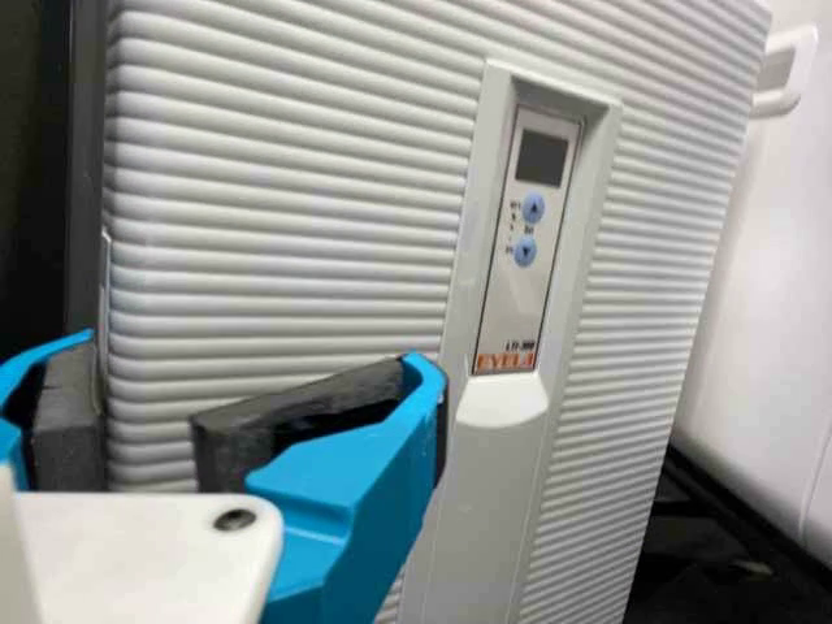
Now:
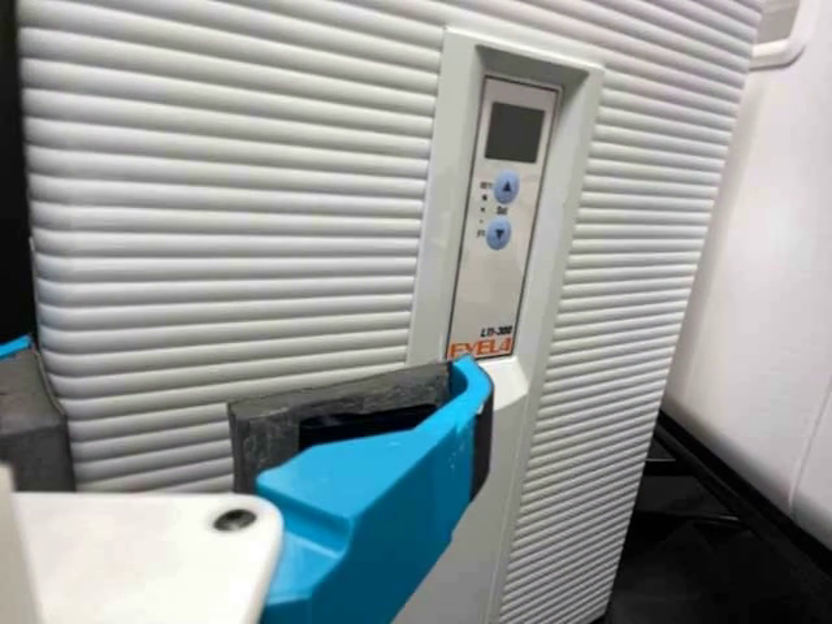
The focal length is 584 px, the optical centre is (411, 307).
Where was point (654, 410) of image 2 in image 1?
[665, 436]
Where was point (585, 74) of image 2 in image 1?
[605, 108]
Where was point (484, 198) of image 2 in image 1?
[513, 216]
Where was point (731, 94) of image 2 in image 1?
[734, 133]
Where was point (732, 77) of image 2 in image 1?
[735, 117]
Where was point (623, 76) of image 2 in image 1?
[639, 111]
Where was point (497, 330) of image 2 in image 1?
[520, 345]
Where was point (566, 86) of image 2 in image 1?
[588, 118]
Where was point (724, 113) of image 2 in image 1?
[729, 151]
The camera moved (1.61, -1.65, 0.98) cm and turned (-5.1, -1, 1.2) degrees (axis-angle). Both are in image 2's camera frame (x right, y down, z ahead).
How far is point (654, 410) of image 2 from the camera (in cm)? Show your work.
In image 1: (665, 436)
Lens distortion: small
Corrected for the turn = (665, 436) rotated by (5.1, 1, -1.2) degrees = (675, 378)
Parallax in y = 378 − 410 = -32 px
Pixels from centre = 378 − 307 = 71 px
Depth = (focal length × move down − pixels from centre × move ahead) / parallax = (584 × (-1.65) − 71 × 0.98) / (-32) = (-963.6 − 69.58) / (-32) = -1033.18 / (-32) = 32.3 cm
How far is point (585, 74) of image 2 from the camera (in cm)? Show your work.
In image 1: (605, 108)
Lens distortion: small
Corrected for the turn = (605, 108) rotated by (5.1, 1, -1.2) degrees = (619, 42)
Parallax in x = 619 − 585 = 34 px
Pixels from centre = 619 − 411 = 208 px
Depth = (focal length × move right − pixels from centre × move ahead) / parallax = (584 × 1.61 − 208 × 0.98) / 34 = (940.24 − 203.84) / 34 = 736.4 / 34 = 21.7 cm
